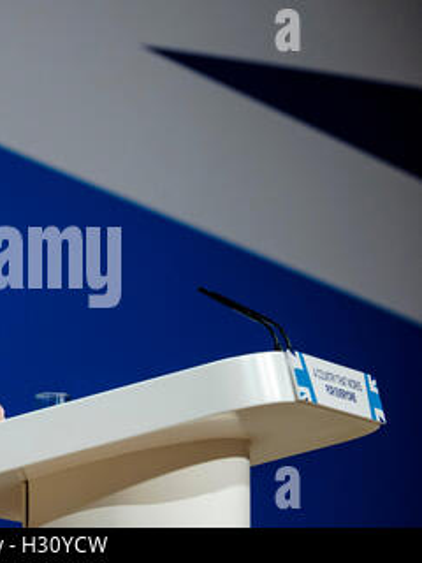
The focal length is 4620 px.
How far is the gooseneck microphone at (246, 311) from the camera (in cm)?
600.4
